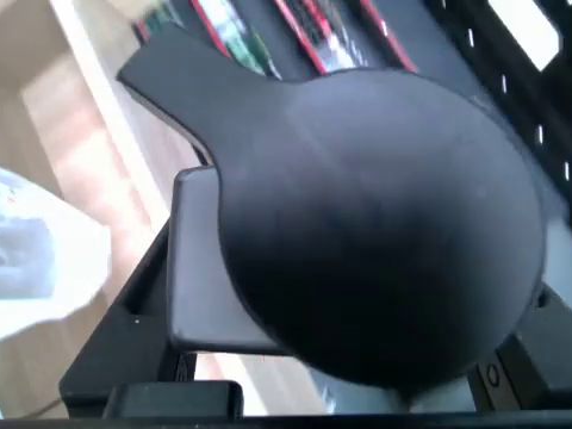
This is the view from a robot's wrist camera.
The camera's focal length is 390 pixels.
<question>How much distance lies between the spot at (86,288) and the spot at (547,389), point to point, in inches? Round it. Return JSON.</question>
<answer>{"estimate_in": 25}</answer>
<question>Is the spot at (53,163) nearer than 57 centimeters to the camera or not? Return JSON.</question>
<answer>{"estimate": false}</answer>
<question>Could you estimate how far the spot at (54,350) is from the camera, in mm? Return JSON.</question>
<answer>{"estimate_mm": 551}</answer>
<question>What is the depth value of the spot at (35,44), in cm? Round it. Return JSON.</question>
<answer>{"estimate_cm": 70}</answer>
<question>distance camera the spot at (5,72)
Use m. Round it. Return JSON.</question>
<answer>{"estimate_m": 0.71}</answer>
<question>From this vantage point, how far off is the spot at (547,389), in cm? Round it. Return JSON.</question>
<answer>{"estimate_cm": 7}</answer>
